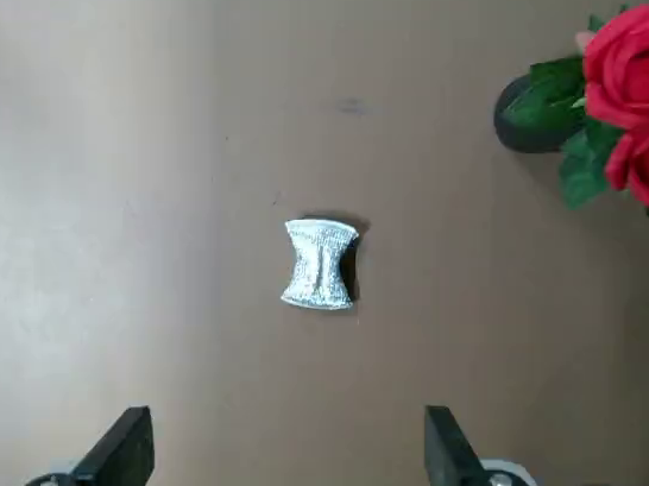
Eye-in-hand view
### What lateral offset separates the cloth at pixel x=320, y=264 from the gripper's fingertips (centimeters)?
1.0 cm right

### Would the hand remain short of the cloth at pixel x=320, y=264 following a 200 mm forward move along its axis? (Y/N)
Y

